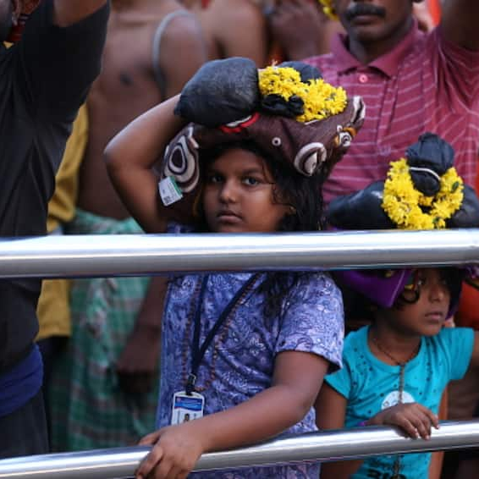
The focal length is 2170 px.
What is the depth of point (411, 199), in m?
4.89
